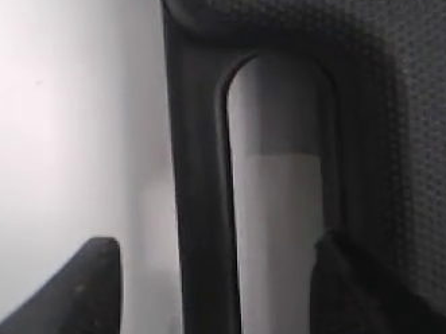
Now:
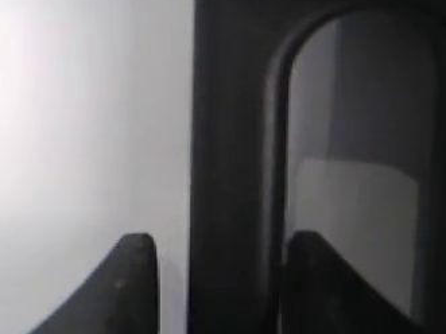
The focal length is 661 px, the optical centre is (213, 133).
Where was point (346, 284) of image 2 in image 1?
on the gripper
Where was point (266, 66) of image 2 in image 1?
moved
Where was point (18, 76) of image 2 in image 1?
out of view
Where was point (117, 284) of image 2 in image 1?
on the gripper
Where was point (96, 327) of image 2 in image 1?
on the gripper
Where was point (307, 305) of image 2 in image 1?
on the gripper
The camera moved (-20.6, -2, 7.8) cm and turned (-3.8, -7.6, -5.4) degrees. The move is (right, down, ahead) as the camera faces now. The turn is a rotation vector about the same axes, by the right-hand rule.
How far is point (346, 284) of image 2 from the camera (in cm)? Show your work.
Match in image 1: it moves with the camera, so can't triangulate
Estimated depth ≈ 9.6 cm
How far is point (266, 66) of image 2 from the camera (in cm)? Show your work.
Match in image 1: it moved, so can't triangulate
Estimated depth ≈ 9.9 cm
